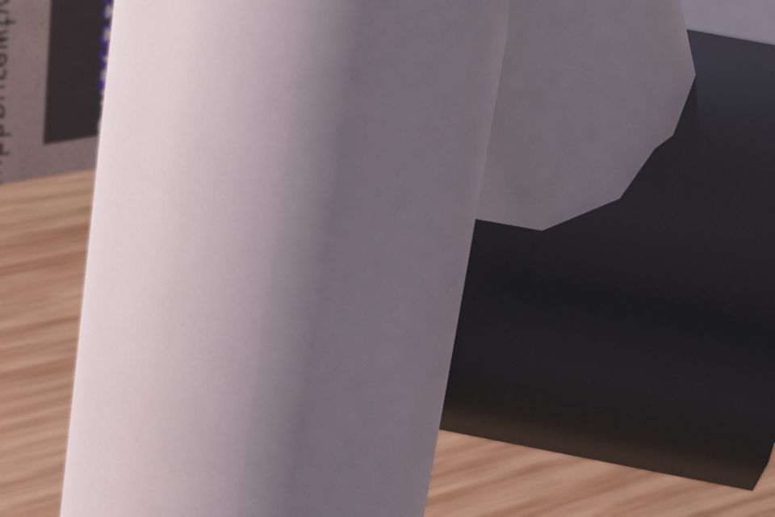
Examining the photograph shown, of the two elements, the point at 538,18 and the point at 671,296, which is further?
the point at 671,296

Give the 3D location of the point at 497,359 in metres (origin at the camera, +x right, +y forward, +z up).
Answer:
(0.021, 0.424, -0.020)

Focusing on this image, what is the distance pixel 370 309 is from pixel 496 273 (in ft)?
0.140

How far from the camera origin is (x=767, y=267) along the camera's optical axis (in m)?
0.410

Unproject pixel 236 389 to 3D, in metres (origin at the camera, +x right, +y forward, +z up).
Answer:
(-0.026, 0.382, -0.023)

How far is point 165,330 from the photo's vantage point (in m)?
0.382

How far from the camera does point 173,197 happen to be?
14.75 inches

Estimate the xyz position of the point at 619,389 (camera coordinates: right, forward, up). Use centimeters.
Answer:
(4.5, 42.3, -2.6)

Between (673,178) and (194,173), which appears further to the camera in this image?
(673,178)

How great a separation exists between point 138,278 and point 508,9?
81 millimetres

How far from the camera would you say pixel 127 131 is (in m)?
0.380

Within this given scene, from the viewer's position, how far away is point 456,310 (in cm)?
40.2

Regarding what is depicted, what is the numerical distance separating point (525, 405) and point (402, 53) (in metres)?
0.096

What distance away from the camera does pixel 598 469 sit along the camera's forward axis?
1204mm

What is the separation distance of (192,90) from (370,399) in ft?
0.214

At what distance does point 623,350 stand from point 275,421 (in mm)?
74

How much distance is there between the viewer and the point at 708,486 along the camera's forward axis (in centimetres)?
120.3

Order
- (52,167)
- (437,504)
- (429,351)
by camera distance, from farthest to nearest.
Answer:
(52,167) → (437,504) → (429,351)

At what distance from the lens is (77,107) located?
1407 millimetres

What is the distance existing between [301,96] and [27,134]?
1058 mm

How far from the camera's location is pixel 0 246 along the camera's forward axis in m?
1.334

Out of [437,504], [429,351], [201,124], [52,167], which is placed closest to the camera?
[201,124]

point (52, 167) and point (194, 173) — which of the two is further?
point (52, 167)
